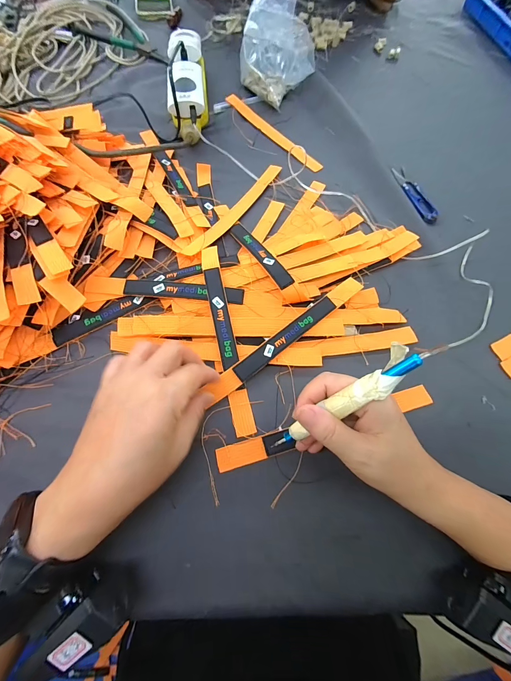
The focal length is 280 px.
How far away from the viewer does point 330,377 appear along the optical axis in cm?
22.9

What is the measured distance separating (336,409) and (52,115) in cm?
51.3

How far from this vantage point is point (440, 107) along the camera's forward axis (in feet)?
1.668

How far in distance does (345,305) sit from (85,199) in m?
0.344

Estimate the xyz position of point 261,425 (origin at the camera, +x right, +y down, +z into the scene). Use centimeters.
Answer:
(0.6, 8.2, 27.8)

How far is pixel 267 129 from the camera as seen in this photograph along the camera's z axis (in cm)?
45.9

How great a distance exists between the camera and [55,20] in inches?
20.20

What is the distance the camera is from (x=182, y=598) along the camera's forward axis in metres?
0.222

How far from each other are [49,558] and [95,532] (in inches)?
0.97

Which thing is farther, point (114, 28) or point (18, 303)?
point (114, 28)

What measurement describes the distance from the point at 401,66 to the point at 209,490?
81.7 centimetres

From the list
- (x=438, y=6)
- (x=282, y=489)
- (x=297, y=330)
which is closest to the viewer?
(x=282, y=489)

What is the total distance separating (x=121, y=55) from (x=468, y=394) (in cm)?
80.4

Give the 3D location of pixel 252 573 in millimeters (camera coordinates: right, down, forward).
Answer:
(-3, 186, 231)

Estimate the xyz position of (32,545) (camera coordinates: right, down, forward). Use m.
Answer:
(-0.132, 0.121, 0.169)

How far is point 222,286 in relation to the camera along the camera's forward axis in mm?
311

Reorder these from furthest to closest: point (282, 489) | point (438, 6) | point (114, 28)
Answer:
1. point (438, 6)
2. point (114, 28)
3. point (282, 489)

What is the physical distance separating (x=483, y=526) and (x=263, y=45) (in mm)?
663

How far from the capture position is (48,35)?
0.503m

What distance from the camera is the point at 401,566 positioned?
0.784ft

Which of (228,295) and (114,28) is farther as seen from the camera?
(114,28)

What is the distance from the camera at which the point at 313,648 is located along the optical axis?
0.330m

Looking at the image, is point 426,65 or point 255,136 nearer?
point 255,136
